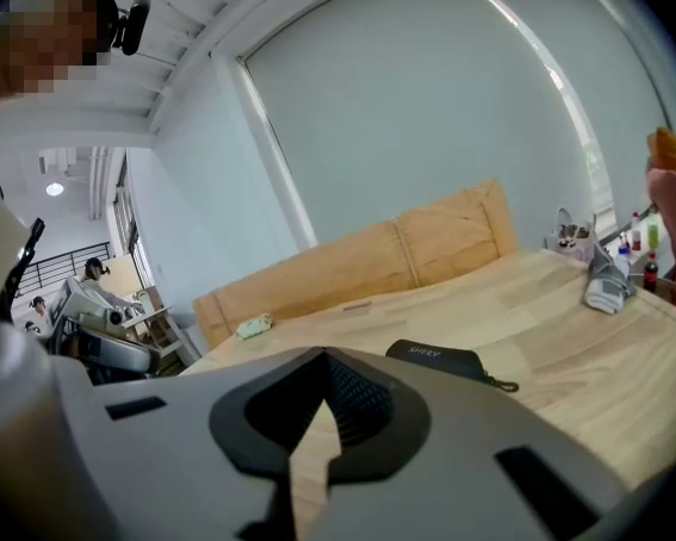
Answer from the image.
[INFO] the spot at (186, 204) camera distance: 101.3 cm
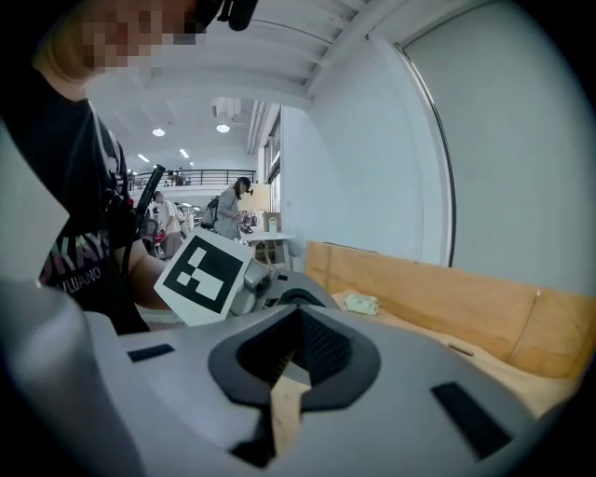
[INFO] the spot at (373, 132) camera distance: 70.3 cm
